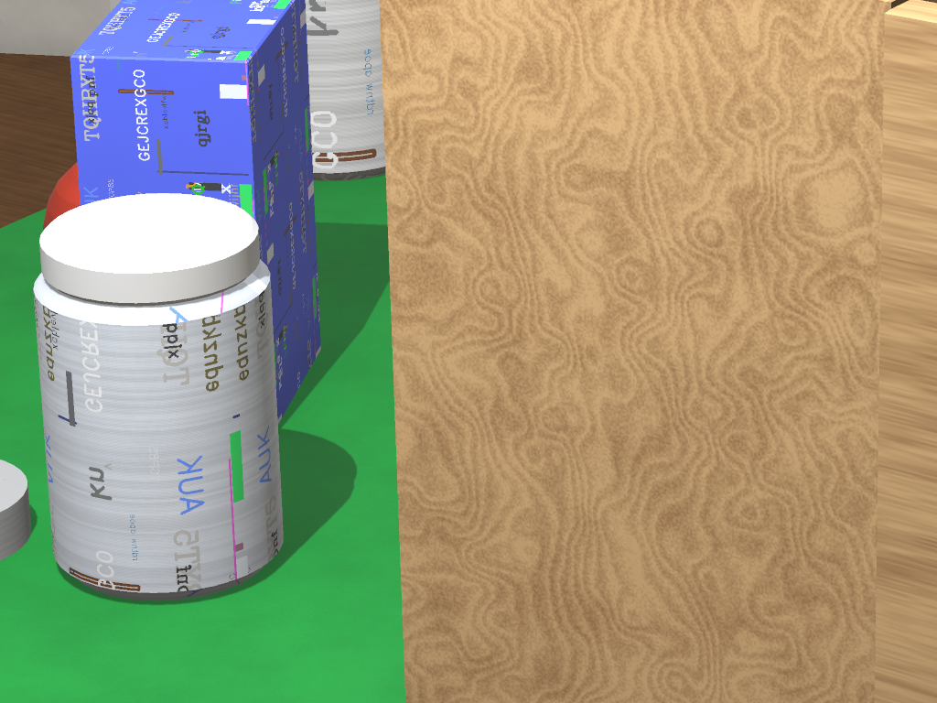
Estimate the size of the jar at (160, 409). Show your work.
True span ≈ 14.7 cm
Edge pixels: (146, 194), (173, 600)
Apparent span = √((173 - 146)² + (600 - 194)²) = 407 px
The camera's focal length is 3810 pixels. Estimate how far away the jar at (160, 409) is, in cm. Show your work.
Distance = focal length × true span / apparent span = 3810 × 14.7 / 407 = 137.6 cm
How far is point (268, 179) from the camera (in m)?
1.478
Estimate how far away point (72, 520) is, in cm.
136.7
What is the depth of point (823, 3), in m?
1.061
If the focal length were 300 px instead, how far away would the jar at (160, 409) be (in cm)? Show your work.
Distance = focal length × true span / apparent span = 300 × 14.7 / 407 = 10.8 cm
